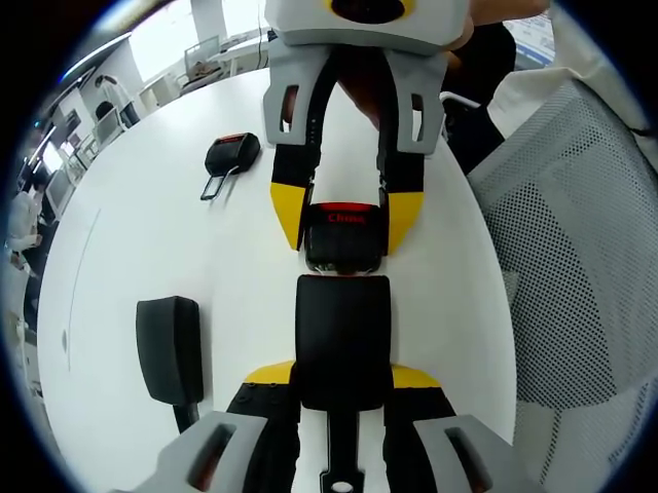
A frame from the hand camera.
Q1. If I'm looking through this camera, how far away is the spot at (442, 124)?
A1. 3.7 in.

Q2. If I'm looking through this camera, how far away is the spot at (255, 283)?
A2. 5.8 in.

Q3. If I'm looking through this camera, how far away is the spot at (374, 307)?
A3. 4.2 in.

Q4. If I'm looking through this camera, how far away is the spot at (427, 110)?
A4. 3.5 in.

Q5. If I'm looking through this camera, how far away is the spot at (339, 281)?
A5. 4.3 in.

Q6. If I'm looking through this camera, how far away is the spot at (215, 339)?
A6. 5.1 in.

